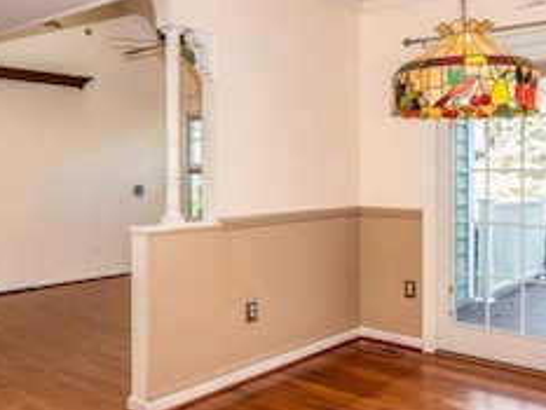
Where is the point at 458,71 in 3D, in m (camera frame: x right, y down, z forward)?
(0.57, -0.41, 1.90)

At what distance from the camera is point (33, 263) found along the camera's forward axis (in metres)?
6.82

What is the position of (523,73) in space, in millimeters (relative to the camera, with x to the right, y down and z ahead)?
(797, -420, 1972)

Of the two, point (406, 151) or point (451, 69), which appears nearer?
point (451, 69)

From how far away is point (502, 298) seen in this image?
4.12 meters

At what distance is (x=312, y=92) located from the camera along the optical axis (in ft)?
14.1

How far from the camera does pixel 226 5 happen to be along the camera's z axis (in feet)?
12.0

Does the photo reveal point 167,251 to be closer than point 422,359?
Yes

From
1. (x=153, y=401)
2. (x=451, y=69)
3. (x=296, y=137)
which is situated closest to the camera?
(x=451, y=69)

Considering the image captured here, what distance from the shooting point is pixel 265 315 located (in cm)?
406

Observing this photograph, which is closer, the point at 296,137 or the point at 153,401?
the point at 153,401

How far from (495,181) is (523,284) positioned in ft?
2.20

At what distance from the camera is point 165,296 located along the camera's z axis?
11.3 feet

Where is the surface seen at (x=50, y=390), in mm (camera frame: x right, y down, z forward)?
(-1268, 1046, 3768)

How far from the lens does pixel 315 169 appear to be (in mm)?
4358

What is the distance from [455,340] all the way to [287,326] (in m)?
1.15

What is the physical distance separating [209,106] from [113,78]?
4192 mm

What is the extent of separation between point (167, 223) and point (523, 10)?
2.53m

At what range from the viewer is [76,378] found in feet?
13.0

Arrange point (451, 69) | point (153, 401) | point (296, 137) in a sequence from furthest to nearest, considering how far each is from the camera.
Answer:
point (296, 137), point (153, 401), point (451, 69)

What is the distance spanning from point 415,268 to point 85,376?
2.28m

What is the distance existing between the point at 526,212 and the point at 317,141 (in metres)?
1.42

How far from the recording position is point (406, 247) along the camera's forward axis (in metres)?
4.55
